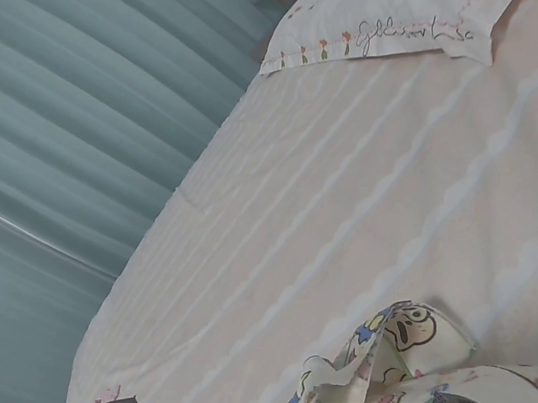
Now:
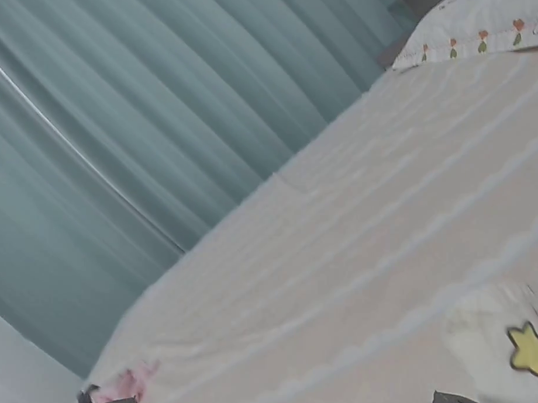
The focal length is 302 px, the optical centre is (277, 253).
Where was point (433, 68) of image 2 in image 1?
[290, 74]
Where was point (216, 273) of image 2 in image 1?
[146, 297]
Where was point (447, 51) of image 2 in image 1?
[299, 57]
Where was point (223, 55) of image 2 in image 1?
[106, 83]
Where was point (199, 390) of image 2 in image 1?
[155, 398]
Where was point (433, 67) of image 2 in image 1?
[290, 73]
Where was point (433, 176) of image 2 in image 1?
[282, 195]
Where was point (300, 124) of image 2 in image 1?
[194, 132]
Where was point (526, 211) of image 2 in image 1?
[331, 224]
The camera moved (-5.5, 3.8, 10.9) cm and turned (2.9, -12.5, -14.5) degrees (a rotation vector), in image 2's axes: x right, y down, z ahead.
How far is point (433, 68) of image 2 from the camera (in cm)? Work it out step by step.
Match in image 1: (290, 74)
Lens distortion: too large to triangulate
Estimated depth ≈ 54.0 cm
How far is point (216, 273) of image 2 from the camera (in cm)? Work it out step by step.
Match in image 1: (146, 297)
Lens distortion: too large to triangulate
Estimated depth ≈ 66.2 cm
